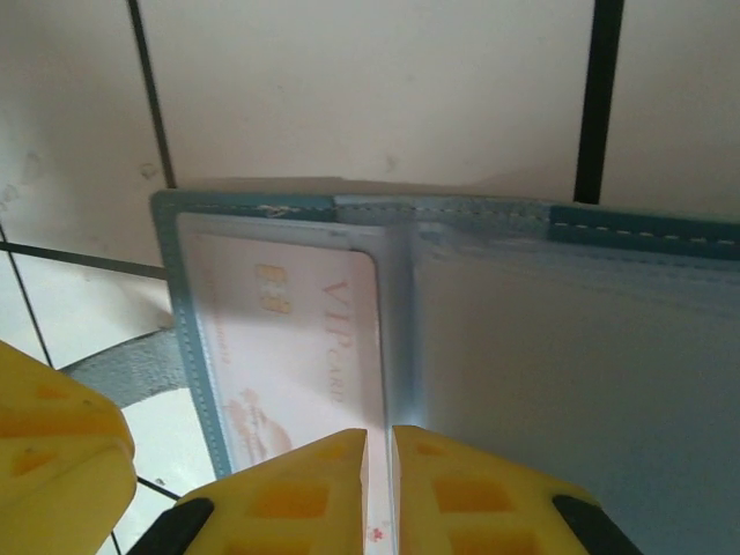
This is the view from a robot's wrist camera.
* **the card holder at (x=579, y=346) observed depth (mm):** 78
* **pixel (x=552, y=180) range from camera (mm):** 77
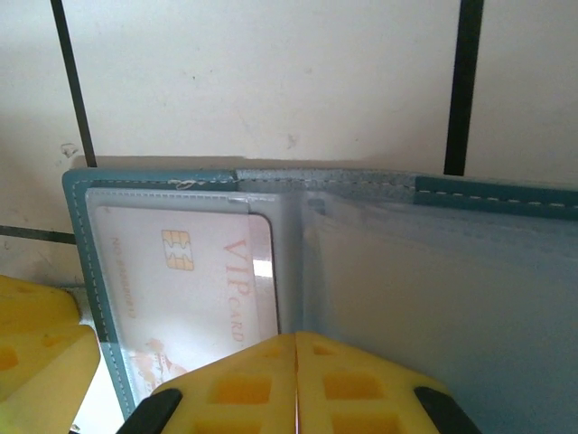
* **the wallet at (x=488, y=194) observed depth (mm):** 72
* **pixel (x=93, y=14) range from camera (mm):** 91
